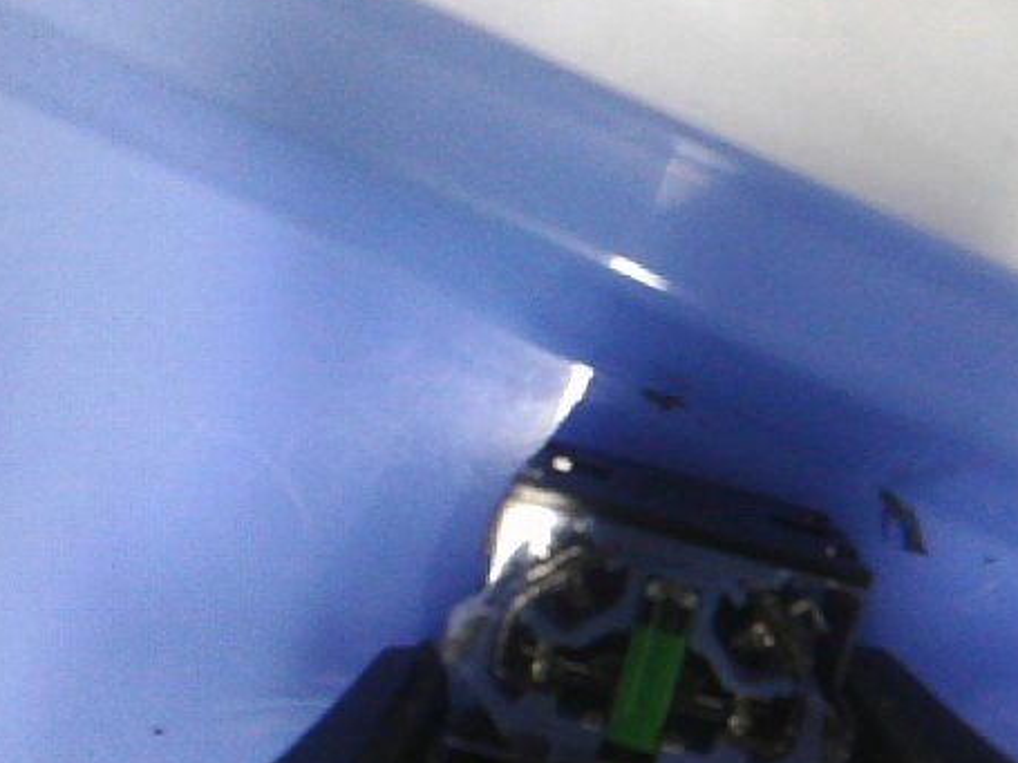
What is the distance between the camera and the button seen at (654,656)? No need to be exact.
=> About 10 centimetres.
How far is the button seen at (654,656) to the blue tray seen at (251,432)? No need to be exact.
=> About 6 centimetres.
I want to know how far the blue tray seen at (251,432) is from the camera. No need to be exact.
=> About 13 centimetres.
